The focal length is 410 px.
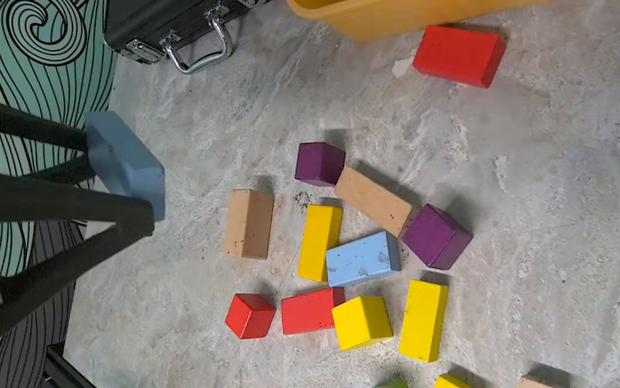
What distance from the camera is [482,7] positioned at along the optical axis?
0.924 feet

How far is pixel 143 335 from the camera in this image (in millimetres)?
522

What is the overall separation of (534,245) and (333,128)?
0.196 meters

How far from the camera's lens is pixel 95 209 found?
18.9 cm

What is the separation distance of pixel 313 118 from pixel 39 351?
0.629m

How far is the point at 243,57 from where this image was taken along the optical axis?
489mm

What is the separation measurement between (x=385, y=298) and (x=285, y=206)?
137 mm

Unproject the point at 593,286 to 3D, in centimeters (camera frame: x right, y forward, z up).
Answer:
(16.3, 21.6, -4.9)

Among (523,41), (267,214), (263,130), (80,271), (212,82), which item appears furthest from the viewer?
(212,82)

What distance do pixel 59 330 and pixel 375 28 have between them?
0.701 m

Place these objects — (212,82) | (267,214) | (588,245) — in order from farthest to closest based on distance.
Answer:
(212,82) → (267,214) → (588,245)

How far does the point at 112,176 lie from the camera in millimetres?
216

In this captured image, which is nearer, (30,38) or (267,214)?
(267,214)

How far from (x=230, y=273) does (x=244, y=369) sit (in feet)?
0.300

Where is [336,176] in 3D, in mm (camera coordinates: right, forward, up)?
(25, 355, 13)

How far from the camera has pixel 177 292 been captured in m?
0.490

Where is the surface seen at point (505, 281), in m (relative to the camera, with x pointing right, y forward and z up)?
(0.127, 0.250, -0.052)

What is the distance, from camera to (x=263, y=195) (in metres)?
0.404

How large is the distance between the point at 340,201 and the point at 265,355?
151 mm

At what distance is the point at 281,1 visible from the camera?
1.526 feet

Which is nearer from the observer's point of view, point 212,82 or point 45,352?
point 212,82

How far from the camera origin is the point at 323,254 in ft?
1.121

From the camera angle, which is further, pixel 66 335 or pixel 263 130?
pixel 66 335
